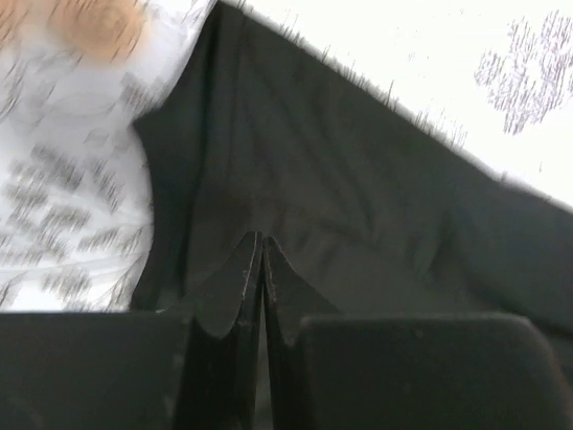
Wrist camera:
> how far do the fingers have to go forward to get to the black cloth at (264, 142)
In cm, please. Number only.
4
